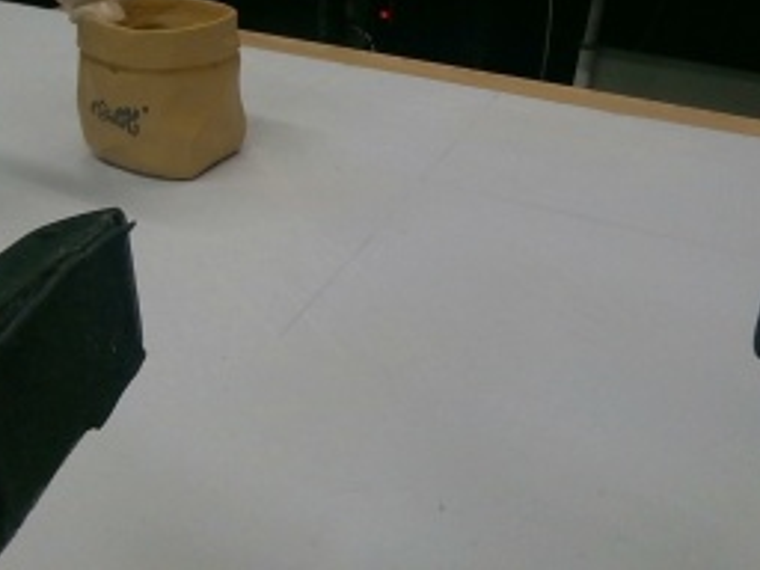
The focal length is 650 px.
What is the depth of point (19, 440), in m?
0.06
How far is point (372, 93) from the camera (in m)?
0.45
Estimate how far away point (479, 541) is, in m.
0.16
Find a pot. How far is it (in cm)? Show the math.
Position in the image: (158, 81)
Edge pixels: (77, 90), (238, 84)
Size in pixels = sqrt((238 - 77)**2 + (90 - 84)**2) = 161 px
Real size ~ 7.8 cm
Depth = focal length * real size / size in pixels = 650 * 7.8 / 161 = 31.5 cm
